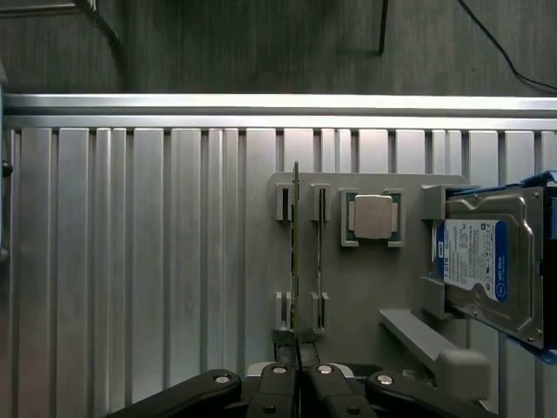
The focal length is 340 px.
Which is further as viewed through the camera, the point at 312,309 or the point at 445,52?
the point at 445,52

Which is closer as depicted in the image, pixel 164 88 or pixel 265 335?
pixel 265 335

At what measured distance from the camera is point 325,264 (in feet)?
1.164

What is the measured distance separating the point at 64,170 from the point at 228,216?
0.181 metres

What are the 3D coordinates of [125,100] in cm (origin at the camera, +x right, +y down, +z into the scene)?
(-16.2, -12.0, 36.3)

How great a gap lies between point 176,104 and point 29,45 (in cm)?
123.3

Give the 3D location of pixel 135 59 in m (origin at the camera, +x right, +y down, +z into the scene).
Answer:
(-0.504, -0.543, 1.203)

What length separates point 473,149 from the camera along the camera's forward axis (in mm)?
367

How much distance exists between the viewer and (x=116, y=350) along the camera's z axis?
35.9 centimetres

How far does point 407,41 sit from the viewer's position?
123.8 cm

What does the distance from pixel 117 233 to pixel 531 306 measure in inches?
14.27

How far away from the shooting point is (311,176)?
35.7 cm

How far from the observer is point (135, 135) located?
362mm

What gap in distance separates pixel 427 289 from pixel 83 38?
138.7cm

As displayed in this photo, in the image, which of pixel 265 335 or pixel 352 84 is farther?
pixel 352 84

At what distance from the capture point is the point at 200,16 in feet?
3.996

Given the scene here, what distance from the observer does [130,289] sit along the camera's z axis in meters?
0.359
